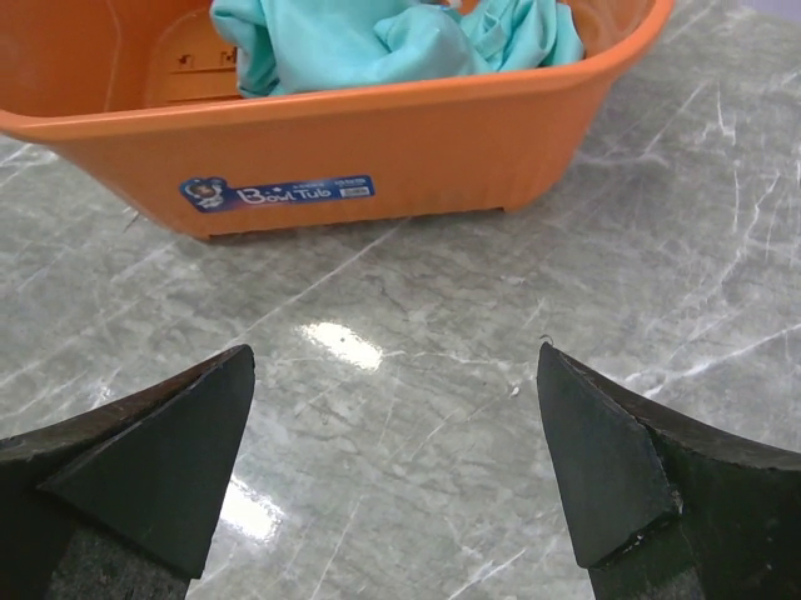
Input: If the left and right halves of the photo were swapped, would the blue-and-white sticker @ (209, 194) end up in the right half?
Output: yes
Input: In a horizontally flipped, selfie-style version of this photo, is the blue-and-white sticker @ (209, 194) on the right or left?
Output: right
